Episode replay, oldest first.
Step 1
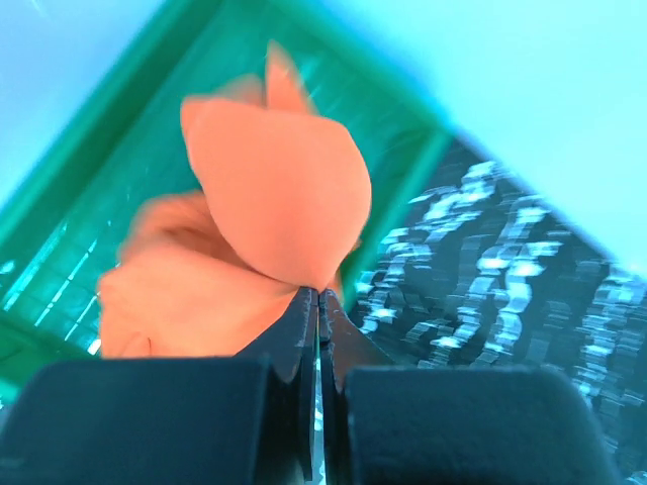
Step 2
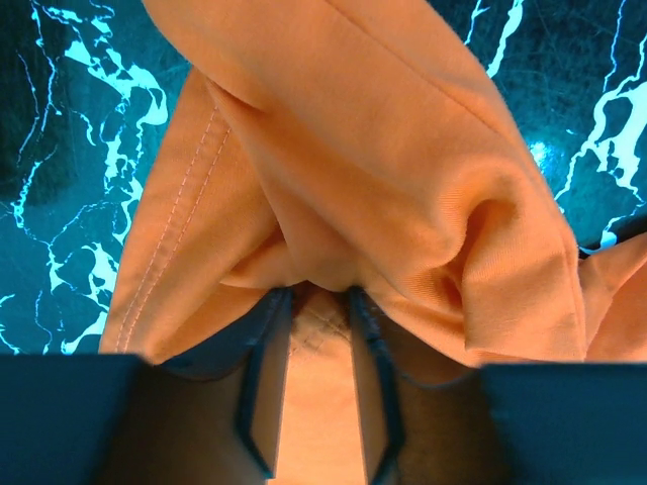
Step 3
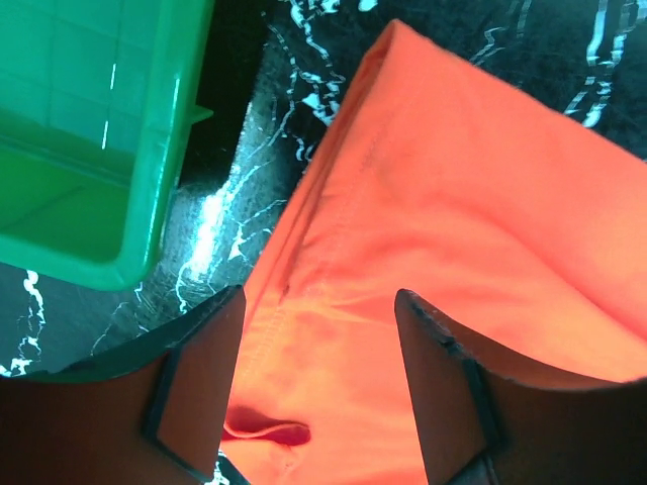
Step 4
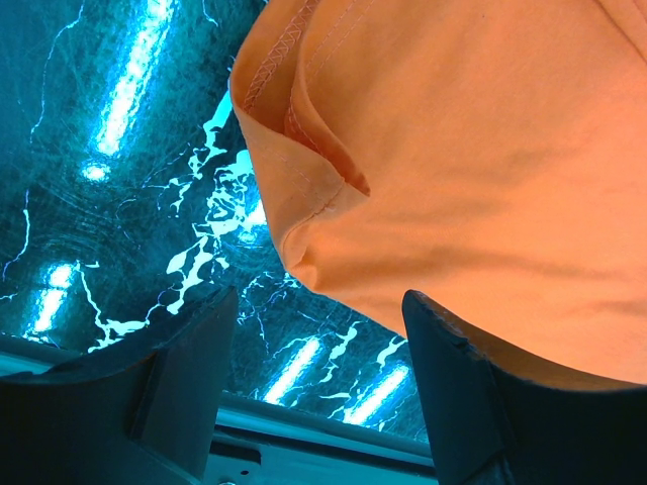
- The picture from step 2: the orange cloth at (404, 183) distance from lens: 0.10 m
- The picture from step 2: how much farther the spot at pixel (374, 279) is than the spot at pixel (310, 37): 0.04 m
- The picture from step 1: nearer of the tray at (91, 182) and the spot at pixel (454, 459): The spot at pixel (454, 459)
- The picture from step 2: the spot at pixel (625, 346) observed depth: 0.15 m
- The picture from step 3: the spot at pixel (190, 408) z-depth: 0.09 m
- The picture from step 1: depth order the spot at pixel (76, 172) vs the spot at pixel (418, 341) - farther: The spot at pixel (418, 341)
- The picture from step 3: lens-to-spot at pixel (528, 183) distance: 0.18 m
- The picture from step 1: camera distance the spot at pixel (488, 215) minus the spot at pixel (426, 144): 0.09 m
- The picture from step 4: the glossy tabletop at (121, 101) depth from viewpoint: 0.16 m
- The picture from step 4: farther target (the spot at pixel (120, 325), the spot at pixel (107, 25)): The spot at pixel (120, 325)
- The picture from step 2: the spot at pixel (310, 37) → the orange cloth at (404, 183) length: 0.04 m
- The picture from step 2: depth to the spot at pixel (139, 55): 0.11 m
